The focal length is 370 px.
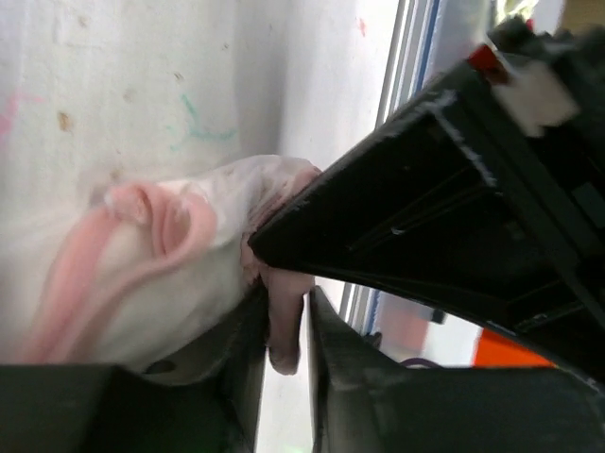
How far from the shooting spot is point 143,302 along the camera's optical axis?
9.7 cm

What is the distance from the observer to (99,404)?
35 millimetres

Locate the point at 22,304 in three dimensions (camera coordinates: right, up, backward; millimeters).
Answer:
(-59, -15, -75)

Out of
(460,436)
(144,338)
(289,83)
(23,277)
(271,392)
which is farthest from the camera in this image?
(271,392)

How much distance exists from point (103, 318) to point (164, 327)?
0.77 inches

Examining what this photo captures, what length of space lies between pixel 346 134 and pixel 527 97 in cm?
13.2

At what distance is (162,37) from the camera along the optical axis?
0.090 m

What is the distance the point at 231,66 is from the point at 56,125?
0.182 ft

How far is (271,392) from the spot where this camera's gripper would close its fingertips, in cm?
7.0

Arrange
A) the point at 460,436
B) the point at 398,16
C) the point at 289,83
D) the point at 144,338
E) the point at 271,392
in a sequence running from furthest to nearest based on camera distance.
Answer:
the point at 398,16 > the point at 271,392 > the point at 289,83 > the point at 144,338 > the point at 460,436

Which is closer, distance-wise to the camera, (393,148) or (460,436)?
(460,436)

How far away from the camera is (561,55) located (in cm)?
6.3

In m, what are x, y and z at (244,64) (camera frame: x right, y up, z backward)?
(-0.020, 0.053, -0.117)

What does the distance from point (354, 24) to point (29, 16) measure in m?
0.147

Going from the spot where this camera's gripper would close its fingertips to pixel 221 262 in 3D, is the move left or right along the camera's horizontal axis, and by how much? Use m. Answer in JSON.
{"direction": "left", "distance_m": 0.020}

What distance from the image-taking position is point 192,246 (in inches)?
4.09

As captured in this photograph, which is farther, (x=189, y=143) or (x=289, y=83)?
(x=289, y=83)

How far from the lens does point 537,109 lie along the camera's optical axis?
0.228 ft

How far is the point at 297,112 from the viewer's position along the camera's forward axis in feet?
0.492

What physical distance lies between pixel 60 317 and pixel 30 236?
0.064ft

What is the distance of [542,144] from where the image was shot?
0.242 feet

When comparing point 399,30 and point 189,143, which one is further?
point 399,30

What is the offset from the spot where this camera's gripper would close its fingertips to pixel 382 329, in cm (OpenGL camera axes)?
(7.9, -7.2, -20.6)

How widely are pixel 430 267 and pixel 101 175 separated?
88 millimetres

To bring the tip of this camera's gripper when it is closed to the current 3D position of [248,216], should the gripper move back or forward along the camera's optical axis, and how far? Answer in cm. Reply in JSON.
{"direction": "back", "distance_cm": 2.6}

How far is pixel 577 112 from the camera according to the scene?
0.067m

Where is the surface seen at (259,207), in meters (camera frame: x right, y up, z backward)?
(-0.017, 0.008, -0.125)
